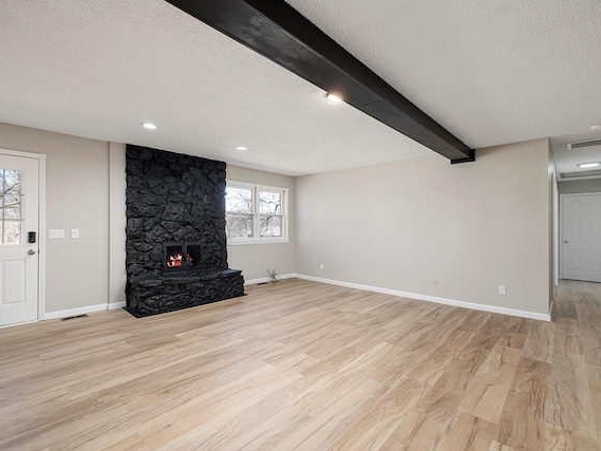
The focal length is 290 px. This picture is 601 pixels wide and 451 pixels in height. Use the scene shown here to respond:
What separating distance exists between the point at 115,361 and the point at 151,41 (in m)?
2.68

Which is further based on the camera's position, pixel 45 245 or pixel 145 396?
pixel 45 245

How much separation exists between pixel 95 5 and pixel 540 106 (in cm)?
373

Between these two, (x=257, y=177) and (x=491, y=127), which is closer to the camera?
(x=491, y=127)

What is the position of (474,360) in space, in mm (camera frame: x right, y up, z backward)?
(1619, -1260, -2739)

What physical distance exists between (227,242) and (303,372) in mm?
3724

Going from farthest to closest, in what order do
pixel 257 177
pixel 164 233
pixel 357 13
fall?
pixel 257 177
pixel 164 233
pixel 357 13

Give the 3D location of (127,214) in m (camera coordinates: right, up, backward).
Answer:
(-2.69, 0.17, -4.36)

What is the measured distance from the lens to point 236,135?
384 cm

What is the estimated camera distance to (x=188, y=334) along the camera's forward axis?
3283 millimetres

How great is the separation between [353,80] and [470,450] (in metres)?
2.40

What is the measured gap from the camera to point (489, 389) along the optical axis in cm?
226

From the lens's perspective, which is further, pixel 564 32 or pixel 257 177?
pixel 257 177

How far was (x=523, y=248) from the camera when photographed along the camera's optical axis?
13.5 ft

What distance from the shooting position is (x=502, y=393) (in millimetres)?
2205

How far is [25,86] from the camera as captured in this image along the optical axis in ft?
8.04

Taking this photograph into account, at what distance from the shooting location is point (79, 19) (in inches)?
65.4

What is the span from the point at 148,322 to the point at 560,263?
8.83 metres

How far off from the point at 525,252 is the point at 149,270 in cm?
559

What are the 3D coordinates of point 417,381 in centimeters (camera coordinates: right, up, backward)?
(94, -126, -235)

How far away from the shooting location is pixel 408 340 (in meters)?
3.20

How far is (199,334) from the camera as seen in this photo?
3285 mm

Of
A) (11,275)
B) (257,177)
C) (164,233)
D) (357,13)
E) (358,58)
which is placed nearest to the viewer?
(357,13)
